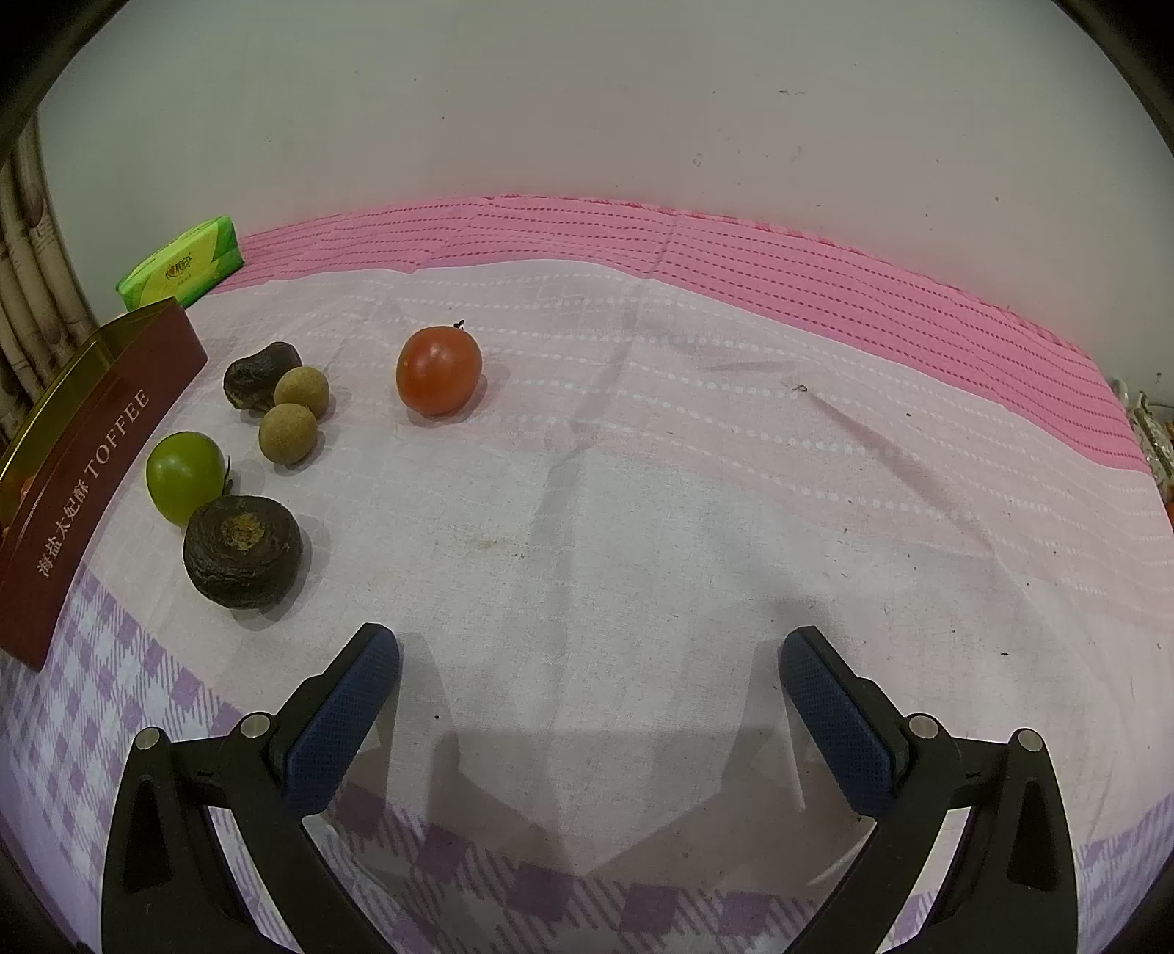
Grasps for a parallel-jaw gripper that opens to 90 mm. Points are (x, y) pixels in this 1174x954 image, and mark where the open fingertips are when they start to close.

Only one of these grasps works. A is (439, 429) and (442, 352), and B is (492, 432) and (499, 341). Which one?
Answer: A

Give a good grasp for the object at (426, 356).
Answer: [[376, 409], [511, 365]]

